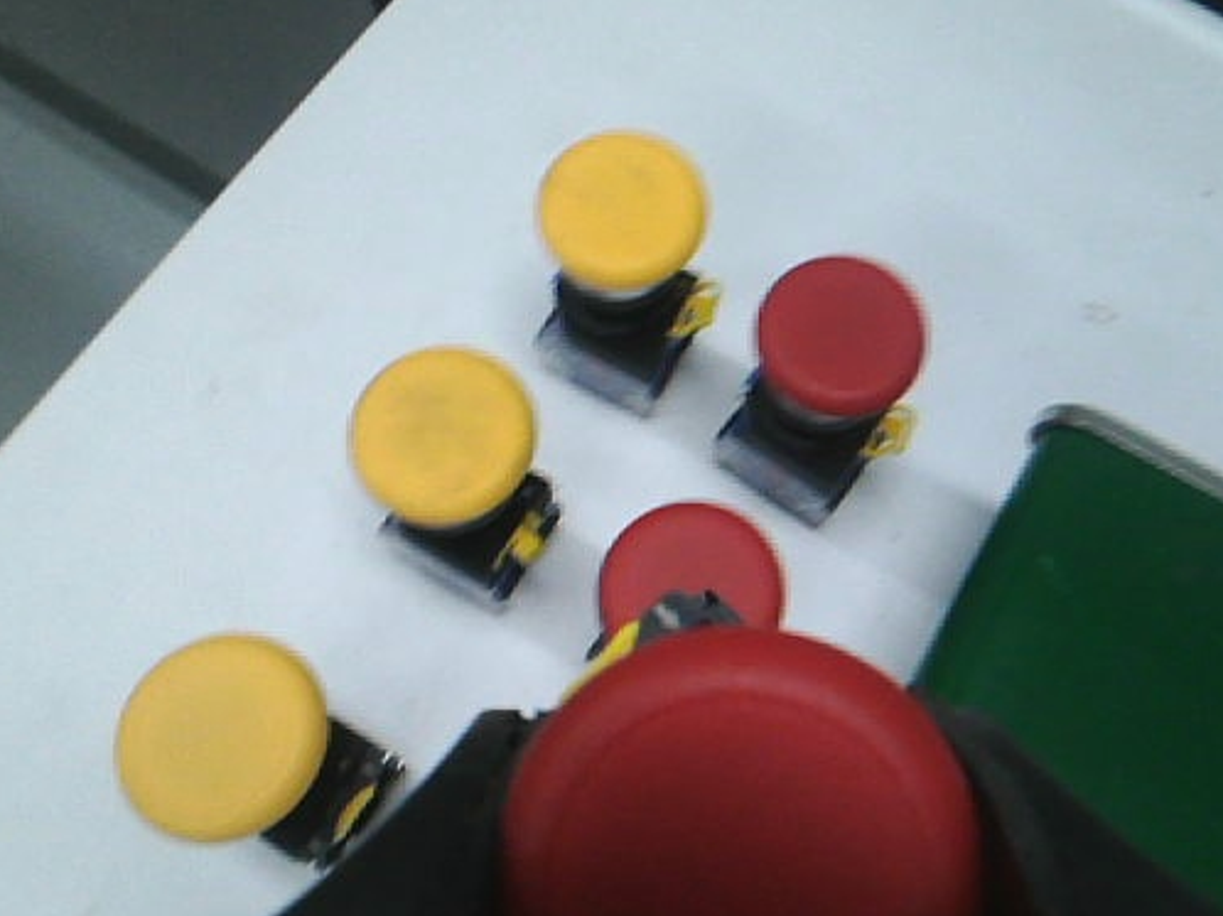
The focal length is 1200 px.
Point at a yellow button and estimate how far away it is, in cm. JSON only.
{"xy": [219, 750], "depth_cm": 22.5}
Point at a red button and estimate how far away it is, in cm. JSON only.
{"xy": [745, 838], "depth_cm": 9.5}
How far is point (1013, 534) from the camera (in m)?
0.258
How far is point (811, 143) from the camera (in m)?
0.366
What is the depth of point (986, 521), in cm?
33.0
